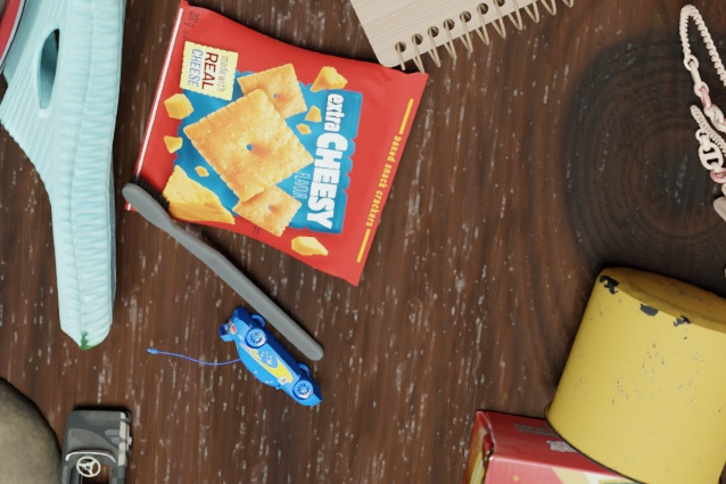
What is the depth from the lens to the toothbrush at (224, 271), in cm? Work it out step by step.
Edge pixels: (124, 185), (322, 356)
Actual size parallel to the image plane ≈ 15.5 cm
Size in pixels = √((322 − 124)² + (356 − 185)²) = 262 px
Focal length ≈ 1040 px
Depth = focal length × actual size ÷ size in pixels = 1040 × 15.5 ÷ 262 = 61.5 cm
